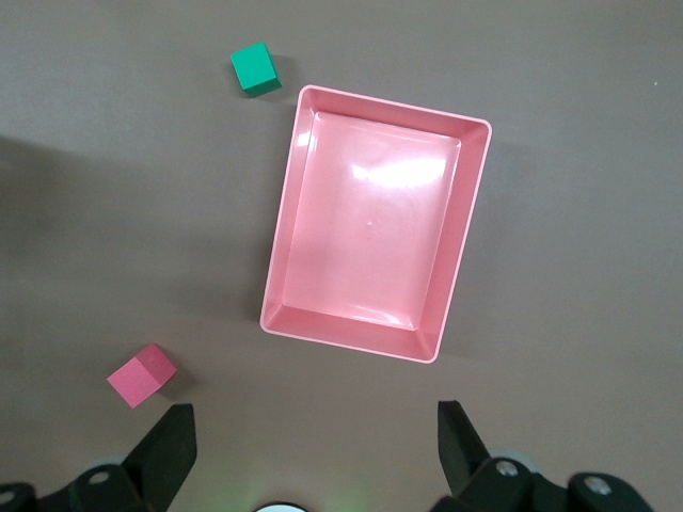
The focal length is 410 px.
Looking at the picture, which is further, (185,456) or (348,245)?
(348,245)

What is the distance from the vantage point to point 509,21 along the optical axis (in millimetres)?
572

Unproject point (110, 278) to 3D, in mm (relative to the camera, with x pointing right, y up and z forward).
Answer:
(-367, -33, 645)

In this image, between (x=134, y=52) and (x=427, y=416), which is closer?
(x=134, y=52)

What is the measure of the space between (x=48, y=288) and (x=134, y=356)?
19.2cm

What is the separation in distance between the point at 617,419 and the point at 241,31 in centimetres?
83.2

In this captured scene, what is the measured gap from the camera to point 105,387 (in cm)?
67.6

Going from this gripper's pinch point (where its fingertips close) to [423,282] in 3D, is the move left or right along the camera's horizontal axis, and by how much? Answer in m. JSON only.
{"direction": "right", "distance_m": 0.132}

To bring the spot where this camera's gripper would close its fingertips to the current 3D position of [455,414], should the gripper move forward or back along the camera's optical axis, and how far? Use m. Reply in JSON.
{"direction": "back", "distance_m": 0.030}

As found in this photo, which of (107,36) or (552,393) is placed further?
(552,393)

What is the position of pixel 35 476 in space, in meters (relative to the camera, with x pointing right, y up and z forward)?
(-0.530, -0.376, 0.705)

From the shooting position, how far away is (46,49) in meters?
0.59

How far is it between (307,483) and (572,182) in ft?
2.10

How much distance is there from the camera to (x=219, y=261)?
63.7cm

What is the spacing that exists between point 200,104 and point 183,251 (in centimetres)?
22.1

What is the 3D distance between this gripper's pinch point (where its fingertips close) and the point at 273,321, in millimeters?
422

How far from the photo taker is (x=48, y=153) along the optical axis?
2.016ft

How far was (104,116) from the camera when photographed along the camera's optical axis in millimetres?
605

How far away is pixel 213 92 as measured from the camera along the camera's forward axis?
1.956 ft

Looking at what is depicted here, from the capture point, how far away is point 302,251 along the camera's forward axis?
63.2 centimetres

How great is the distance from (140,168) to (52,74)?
179 millimetres

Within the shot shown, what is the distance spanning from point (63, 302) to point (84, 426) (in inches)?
8.48

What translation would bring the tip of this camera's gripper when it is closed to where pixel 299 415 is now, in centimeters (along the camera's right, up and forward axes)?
(-6.2, -19.9, 51.1)

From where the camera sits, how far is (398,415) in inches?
26.38

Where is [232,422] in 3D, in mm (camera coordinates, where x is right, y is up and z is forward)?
(-185, -274, 680)
